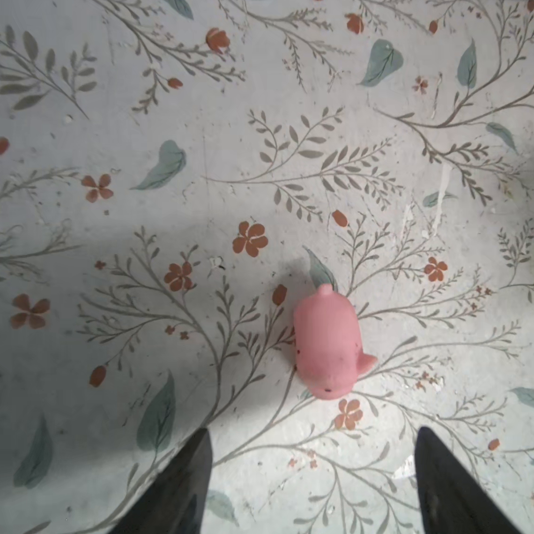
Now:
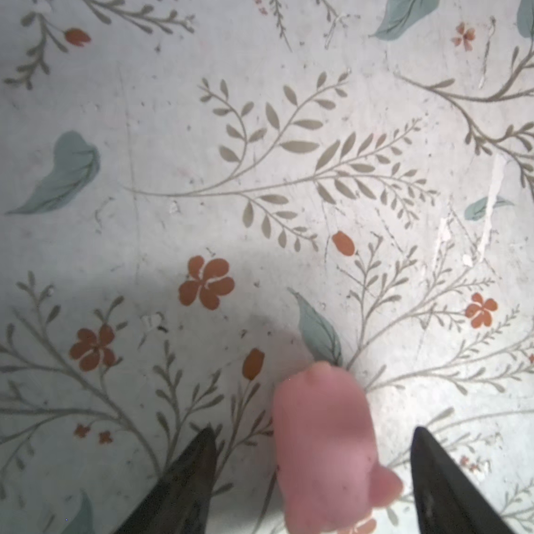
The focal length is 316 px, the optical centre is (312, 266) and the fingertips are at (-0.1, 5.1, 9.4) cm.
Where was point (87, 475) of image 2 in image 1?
[172, 359]
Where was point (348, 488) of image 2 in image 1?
[343, 359]
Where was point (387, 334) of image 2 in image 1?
[369, 281]
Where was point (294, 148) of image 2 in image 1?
[307, 155]
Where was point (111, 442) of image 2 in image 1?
[188, 339]
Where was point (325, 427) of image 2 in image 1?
[329, 321]
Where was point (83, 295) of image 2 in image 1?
[173, 242]
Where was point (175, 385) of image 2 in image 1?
[229, 305]
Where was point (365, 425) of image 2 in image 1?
[354, 324]
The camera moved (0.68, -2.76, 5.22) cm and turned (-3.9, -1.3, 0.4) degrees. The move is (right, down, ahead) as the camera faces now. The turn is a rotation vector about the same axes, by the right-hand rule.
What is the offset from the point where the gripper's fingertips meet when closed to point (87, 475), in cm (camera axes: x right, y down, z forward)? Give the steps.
Same point in image 1: (172, 359)
Lens distortion: small
Without the rotation = (172, 359) rotated by (3.9, 1.3, -0.4) degrees = (183, 336)
Disparity in y = 336 - 475 = -139 px
Pixels from centre = 336 - 266 = 70 px
Depth = (focal length * move down - pixels from centre * move ahead) / disparity = (316 * (-2.76) - 70 * 5.22) / (-139) = (-872.16 - 365.4) / (-139) = -1237.56 / (-139) = 8.9 cm
Right of the camera: about -6.4 cm
Down from the camera: about 5.5 cm
Offset = (right, down, depth) - fingertips = (-6.4, 5.5, 8.9) - (-0.1, 5.1, 9.4) = (-6.3, 0.4, -0.5) cm
Would the fingertips close on that exact spot? no
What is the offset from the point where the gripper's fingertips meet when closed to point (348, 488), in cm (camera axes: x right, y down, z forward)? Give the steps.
Same point in image 1: (343, 359)
Lens distortion: small
Without the rotation = (343, 359) rotated by (3.9, 1.3, -0.4) degrees = (350, 336)
Disparity in y = 336 - 488 = -152 px
Pixels from centre = 336 - 266 = 70 px
Depth = (focal length * move down - pixels from centre * move ahead) / disparity = (316 * (-2.76) - 70 * 5.22) / (-152) = (-872.16 - 365.4) / (-152) = -1237.56 / (-152) = 8.1 cm
Right of the camera: about 0.9 cm
Down from the camera: about 5.4 cm
Offset = (right, down, depth) - fingertips = (0.9, 5.4, 8.1) - (-0.1, 5.1, 9.4) = (1.0, 0.3, -1.3) cm
Would the fingertips close on that exact spot? yes
